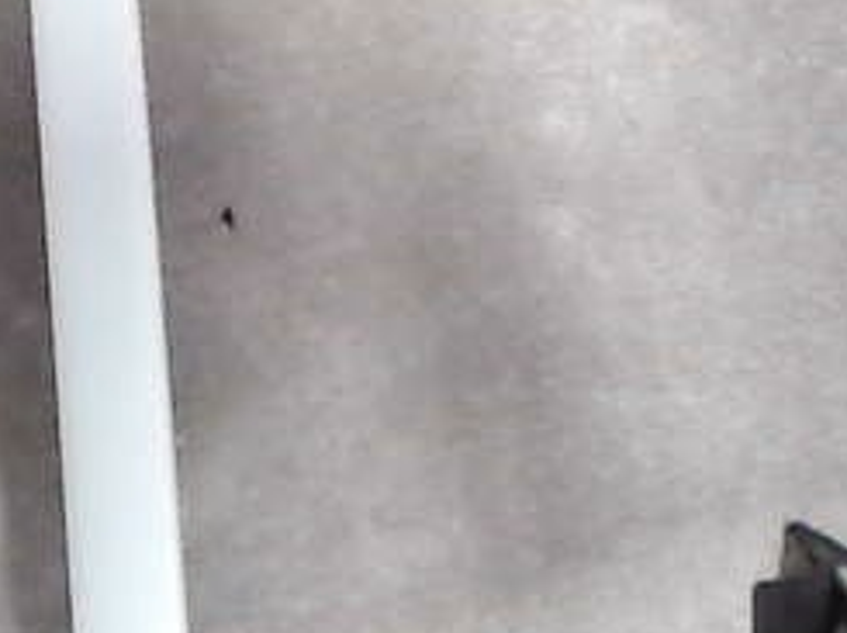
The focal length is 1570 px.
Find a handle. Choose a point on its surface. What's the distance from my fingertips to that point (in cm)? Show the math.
Where the fingertips would meet: at (340, 582), depth: about 13.3 cm
Handle: at (101, 236), depth: about 26.8 cm
Ahead = object depth - fingertip depth = 26.8 - 13.3 = 13.5 cm
Right of the fingertips: about -4.1 cm
Down from the fingertips: about -3.2 cm
Straight-line distance = sqrt(ahead^2 + right^2 + down^2) = sqrt(13.5^2 + (-4.1)^2 + (-3.2)^2) = 14.5 cm
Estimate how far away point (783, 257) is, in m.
0.31
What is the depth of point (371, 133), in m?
0.31
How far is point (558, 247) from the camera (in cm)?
30.6
